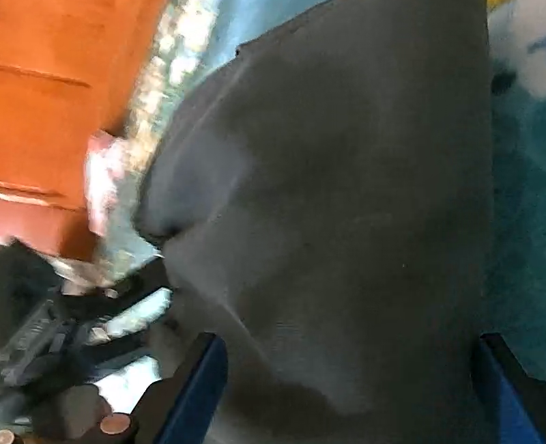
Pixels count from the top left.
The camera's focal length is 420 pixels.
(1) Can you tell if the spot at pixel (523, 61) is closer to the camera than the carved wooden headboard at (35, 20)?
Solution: Yes
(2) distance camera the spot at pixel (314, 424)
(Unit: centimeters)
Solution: Approximately 10.4 cm
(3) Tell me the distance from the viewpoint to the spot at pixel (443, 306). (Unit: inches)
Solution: Approximately 3.9 in
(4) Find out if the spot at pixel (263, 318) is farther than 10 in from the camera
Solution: No
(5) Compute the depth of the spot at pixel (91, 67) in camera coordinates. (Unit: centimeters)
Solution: Approximately 84.9 cm
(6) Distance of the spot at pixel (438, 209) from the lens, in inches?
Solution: Approximately 3.9 in
